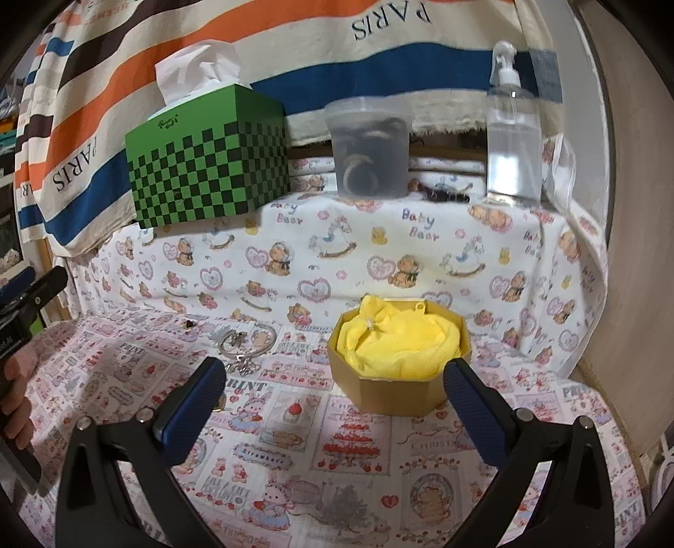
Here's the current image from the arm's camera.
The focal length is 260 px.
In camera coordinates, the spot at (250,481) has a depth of 129 mm.
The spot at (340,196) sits 265 mm from the camera.
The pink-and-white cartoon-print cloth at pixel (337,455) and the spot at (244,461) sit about 67 mm from each other.
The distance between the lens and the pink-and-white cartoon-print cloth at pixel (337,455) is 152 mm.
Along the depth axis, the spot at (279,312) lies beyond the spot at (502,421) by 253 mm.
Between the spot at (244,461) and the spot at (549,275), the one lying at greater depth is the spot at (549,275).
